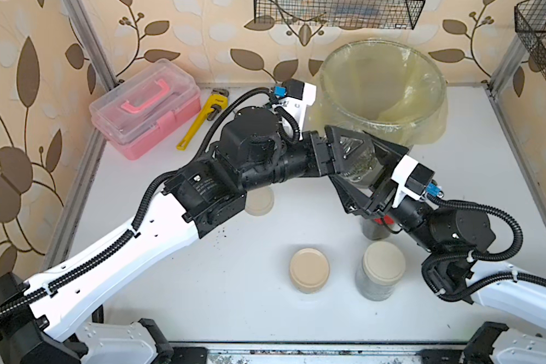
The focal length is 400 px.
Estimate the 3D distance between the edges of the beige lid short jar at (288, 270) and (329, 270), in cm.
8.2
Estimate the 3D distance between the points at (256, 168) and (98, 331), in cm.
30.7
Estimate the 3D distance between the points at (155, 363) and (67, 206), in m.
0.547
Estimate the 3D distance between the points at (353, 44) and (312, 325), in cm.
61.1
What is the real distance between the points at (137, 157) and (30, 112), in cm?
27.7
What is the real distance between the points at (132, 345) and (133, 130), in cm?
54.0
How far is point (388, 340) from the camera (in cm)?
80.2
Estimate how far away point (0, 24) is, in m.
0.796
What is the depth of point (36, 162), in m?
0.915
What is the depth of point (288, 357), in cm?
78.2
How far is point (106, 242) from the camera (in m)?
0.449
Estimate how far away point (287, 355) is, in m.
0.784
